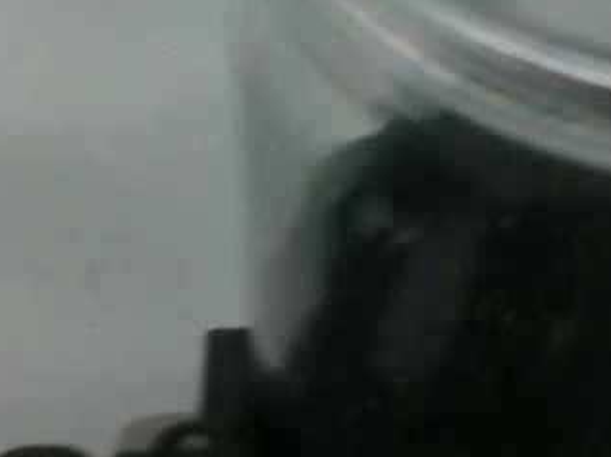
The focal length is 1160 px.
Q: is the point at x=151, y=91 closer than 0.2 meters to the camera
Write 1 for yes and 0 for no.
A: 0
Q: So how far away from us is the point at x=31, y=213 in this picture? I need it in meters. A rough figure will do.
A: Depth: 0.25 meters.
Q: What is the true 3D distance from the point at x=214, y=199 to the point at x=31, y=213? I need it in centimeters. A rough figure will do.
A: Roughly 4 centimeters in a straight line.
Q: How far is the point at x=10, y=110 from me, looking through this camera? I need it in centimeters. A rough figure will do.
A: 26 centimeters.
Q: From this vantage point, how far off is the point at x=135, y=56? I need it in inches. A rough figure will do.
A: It's roughly 11 inches from the lens.
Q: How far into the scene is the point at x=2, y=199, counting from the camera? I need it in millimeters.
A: Its depth is about 252 millimeters.
